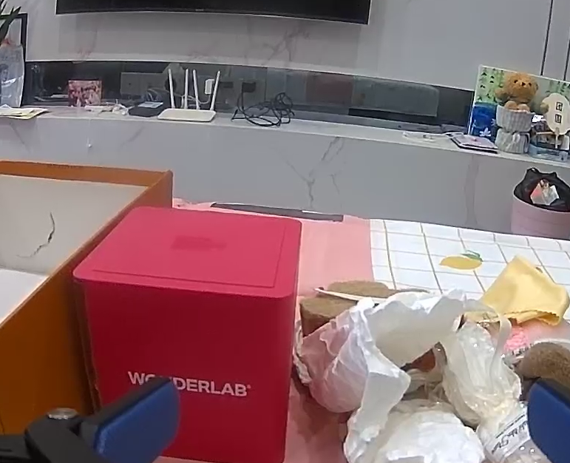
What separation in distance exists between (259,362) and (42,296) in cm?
11.6

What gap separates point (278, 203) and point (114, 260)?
5.270 feet

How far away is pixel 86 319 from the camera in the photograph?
280mm

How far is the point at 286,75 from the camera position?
6.560ft

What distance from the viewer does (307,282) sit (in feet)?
1.772

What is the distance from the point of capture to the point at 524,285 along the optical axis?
41.7 centimetres

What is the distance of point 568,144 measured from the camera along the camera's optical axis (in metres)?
1.838

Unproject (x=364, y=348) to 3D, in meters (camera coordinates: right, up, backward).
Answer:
(0.034, -0.051, -0.238)

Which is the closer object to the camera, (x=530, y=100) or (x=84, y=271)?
(x=84, y=271)

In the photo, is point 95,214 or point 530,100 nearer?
point 95,214

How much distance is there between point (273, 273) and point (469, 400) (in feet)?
0.435

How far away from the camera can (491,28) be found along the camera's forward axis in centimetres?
184.4

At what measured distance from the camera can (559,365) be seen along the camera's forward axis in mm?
298

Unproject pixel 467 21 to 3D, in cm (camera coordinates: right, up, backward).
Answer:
(64.6, 77.6, -184.6)

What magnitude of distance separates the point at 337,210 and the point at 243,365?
1.621m

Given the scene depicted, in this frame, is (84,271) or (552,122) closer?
(84,271)

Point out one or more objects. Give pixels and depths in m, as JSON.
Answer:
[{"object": "glossy red cube-shaped box", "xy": [194, 337], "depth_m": 0.278}]

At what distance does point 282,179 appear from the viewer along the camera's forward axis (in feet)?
6.119
